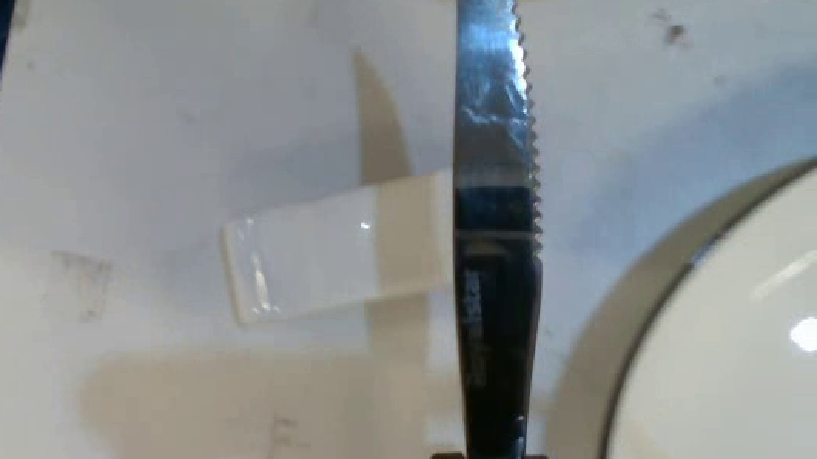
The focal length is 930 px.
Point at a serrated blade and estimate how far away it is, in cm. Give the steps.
Position in the image: (497, 264)
Endpoints: (456, 235), (536, 234)
Size in pixels = √((536 - 456)² + (235 - 234)²) = 80 px
Real size ≈ 1.3 cm
Distance from the camera = focal length × real size / size in pixels = 930 × 1.3 / 80 = 15.1 cm
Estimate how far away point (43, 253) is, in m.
0.28
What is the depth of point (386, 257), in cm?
25.0
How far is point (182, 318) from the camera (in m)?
0.27
